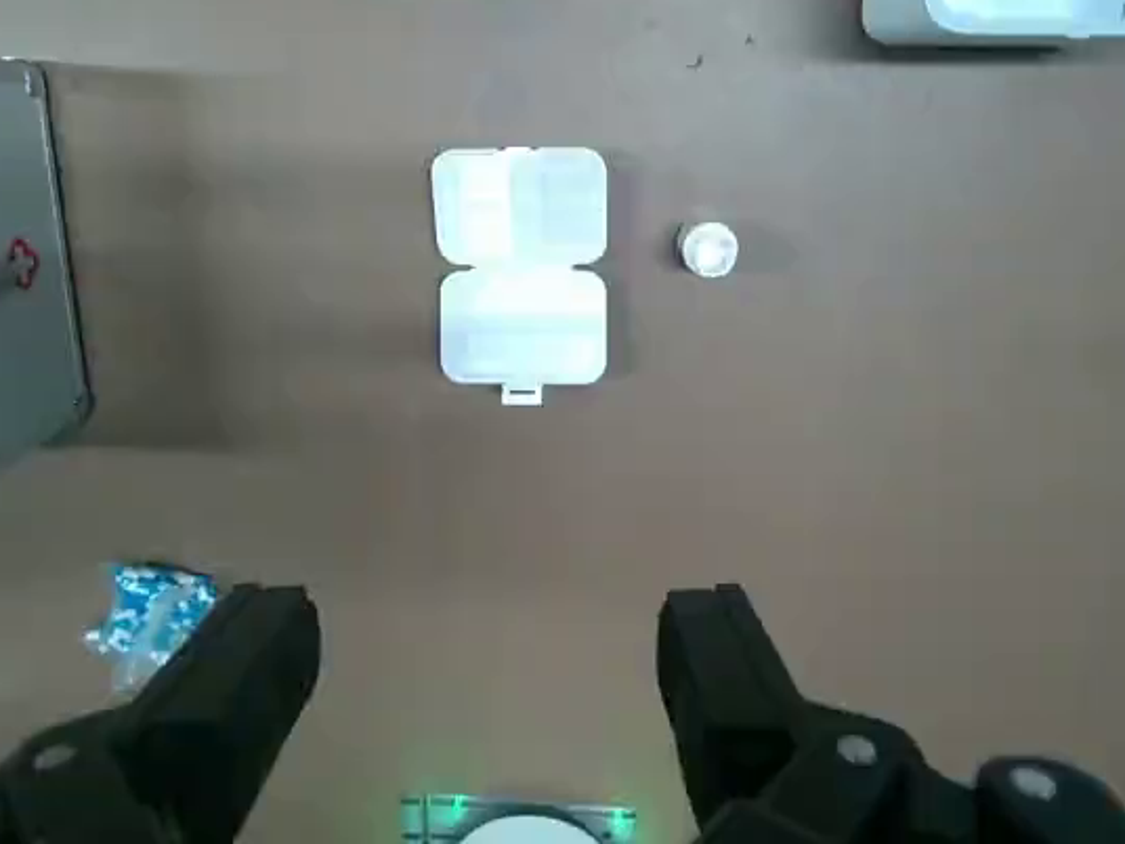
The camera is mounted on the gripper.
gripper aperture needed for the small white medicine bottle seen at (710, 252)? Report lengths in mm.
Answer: 38
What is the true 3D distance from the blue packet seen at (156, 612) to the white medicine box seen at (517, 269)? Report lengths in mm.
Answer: 379
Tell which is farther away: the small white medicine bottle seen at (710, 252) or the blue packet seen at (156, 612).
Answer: blue packet
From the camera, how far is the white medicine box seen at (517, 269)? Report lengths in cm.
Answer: 53.3
